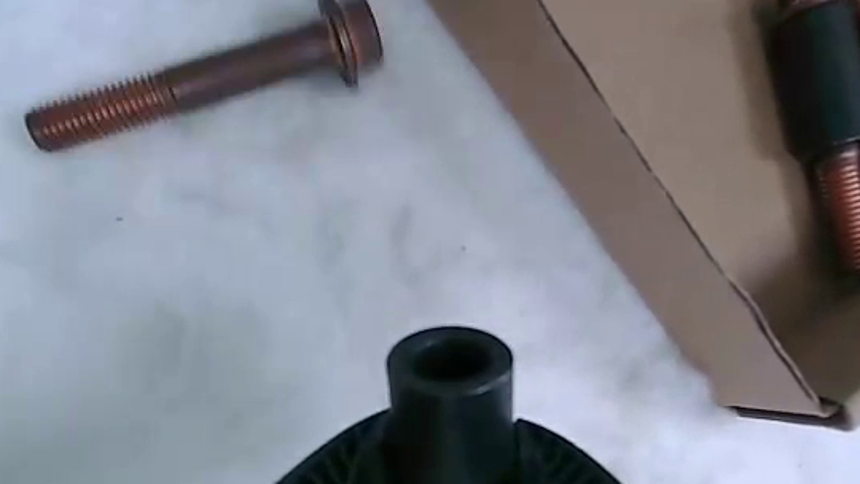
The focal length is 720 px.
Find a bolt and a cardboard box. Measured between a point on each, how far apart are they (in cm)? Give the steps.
Bolt: at (341, 40), depth ≈ 16.4 cm
Cardboard box: at (628, 67), depth ≈ 19.2 cm
Offset in the image plane ≈ 7.1 cm
Depth offset = 19.2 − 16.4 = 2.8 cm
Straight-line distance = √(offset in the image plane² + depth offset²) = √(7.1² + 2.8²) = 7.6 cm
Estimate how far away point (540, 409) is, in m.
0.18
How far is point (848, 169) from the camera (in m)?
0.19
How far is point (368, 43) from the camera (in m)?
0.17
